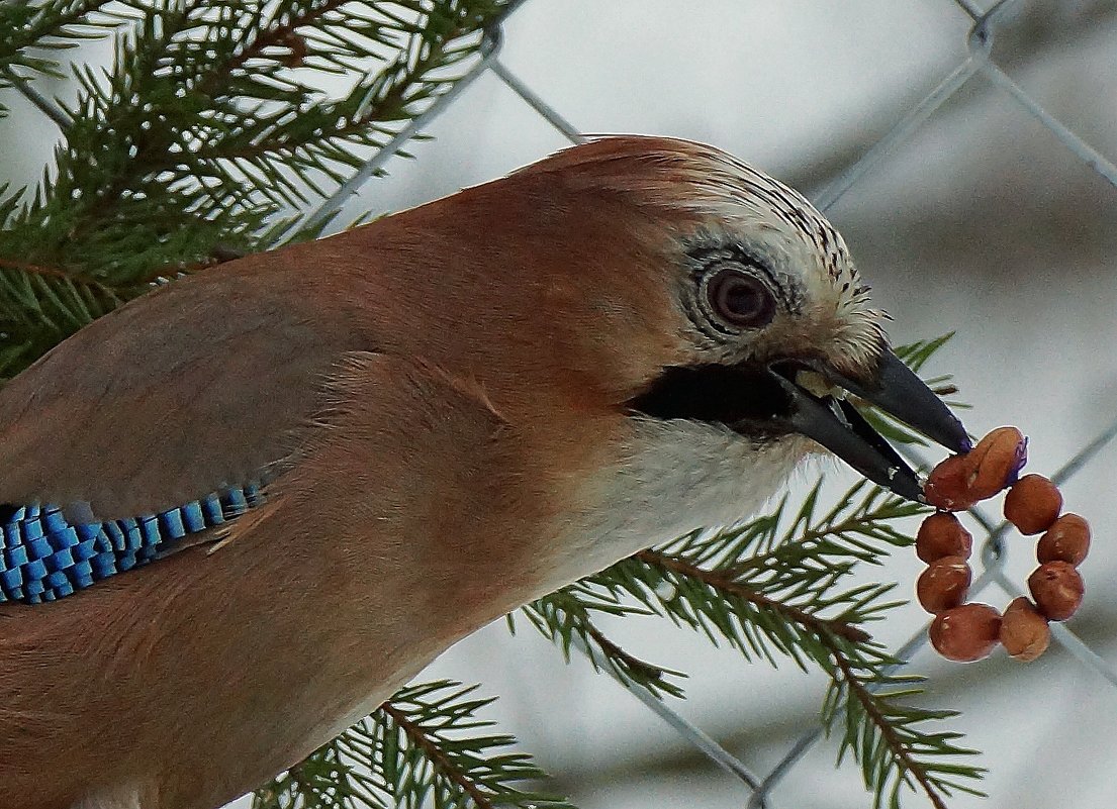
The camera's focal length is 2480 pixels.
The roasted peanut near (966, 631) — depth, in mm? approximately 410 mm
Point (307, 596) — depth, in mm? approximately 408 mm
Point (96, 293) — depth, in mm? approximately 444 mm
